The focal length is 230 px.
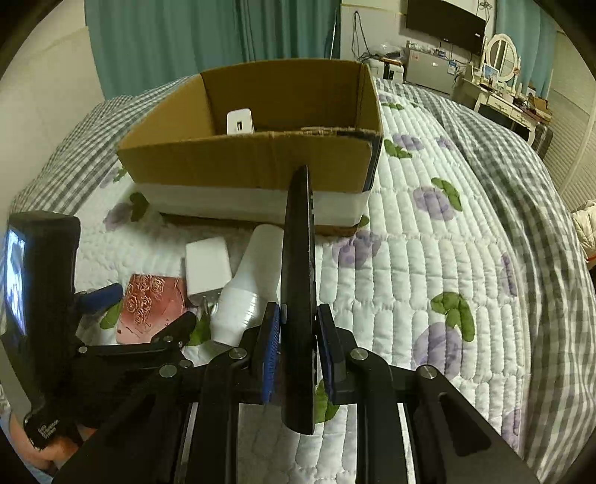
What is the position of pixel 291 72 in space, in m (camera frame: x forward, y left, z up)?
(0.223, 0.007, 0.220)

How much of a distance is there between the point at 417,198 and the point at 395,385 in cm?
19.8

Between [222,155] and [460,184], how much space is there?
10.07 inches

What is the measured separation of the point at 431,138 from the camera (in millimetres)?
274

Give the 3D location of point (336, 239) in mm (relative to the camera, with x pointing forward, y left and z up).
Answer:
(206, -35, 10)

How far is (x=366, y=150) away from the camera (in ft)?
0.40

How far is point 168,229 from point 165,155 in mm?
103

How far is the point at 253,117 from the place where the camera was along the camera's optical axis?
28.7 centimetres

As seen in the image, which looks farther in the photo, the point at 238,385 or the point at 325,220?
the point at 325,220

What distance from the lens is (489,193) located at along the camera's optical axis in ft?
0.65

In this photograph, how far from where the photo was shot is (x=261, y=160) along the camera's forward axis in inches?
5.36

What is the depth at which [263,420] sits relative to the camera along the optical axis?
12.4 centimetres

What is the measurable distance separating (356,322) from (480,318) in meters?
0.11

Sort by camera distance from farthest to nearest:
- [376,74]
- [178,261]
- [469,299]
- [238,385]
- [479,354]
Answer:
[376,74] → [178,261] → [469,299] → [479,354] → [238,385]

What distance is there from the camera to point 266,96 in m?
0.26

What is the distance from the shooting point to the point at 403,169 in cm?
23.4

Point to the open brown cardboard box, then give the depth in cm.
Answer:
[254, 157], 13.4 cm

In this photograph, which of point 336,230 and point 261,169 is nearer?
point 261,169
